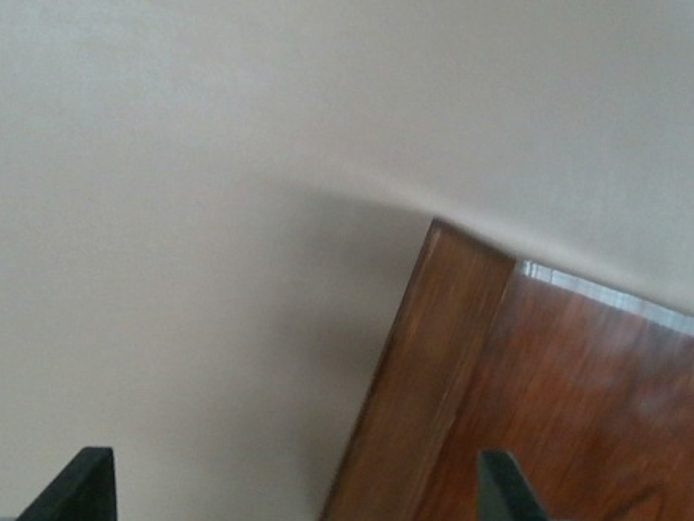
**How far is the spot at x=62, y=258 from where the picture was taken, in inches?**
About 21.8 in.

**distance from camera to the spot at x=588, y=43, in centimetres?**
About 57.1 cm.

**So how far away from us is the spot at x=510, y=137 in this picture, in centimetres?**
About 57.9 cm.

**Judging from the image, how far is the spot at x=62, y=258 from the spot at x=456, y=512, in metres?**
About 0.398 m.

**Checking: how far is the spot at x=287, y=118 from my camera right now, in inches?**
About 21.8 in.

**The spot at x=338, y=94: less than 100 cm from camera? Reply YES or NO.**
YES.

